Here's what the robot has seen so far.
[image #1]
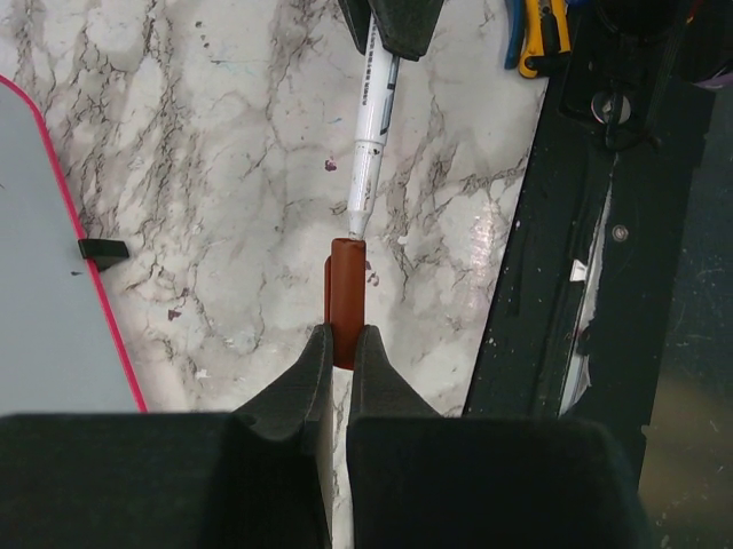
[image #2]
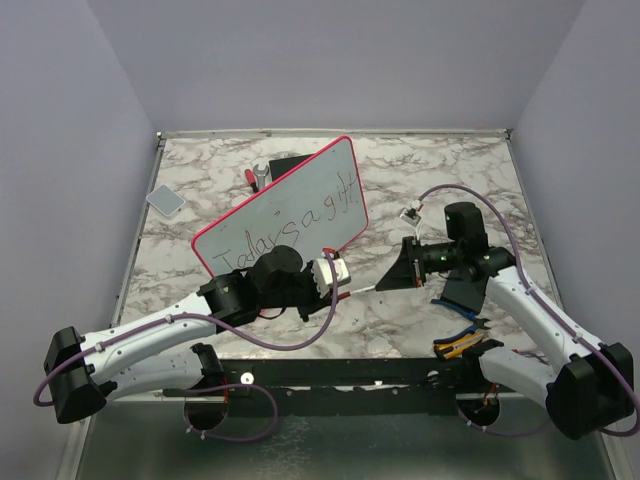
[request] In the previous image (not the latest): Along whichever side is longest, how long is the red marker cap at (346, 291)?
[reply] 4 cm
